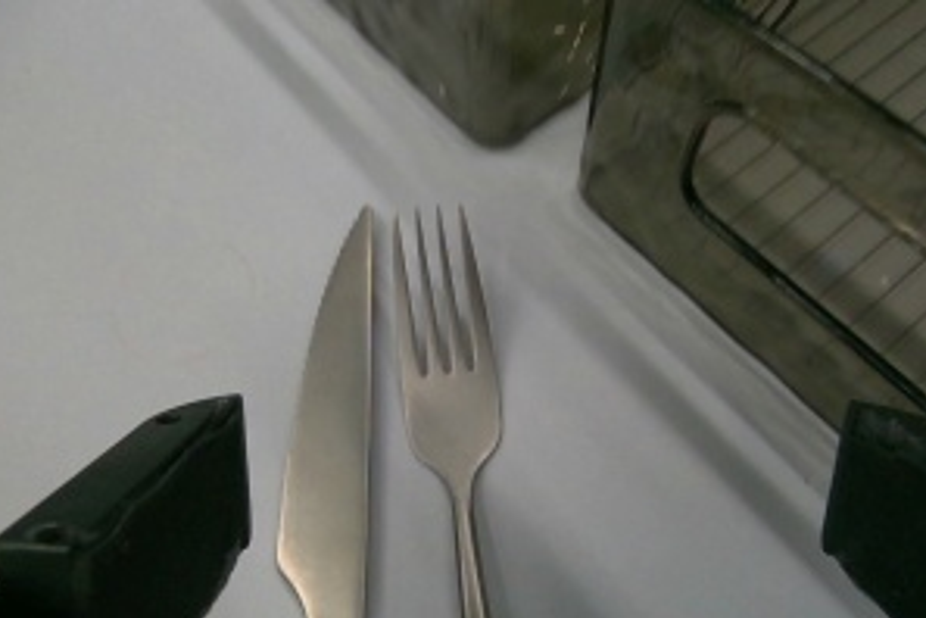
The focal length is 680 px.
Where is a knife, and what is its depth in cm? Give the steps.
Pixel: (322, 507)
Endpoints: (286, 477), (367, 479)
Span in the image = sqrt((367 - 286)^2 + (479 - 477)^2) = 81 px
True span ≈ 2.0 cm
Depth = focal length * true span / span in the image = 680 * 2.0 / 81 = 16.8 cm
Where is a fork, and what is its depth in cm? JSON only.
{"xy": [447, 372], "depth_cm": 18.0}
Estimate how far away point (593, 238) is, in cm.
19.9
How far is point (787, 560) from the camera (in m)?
0.158
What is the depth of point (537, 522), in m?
0.165
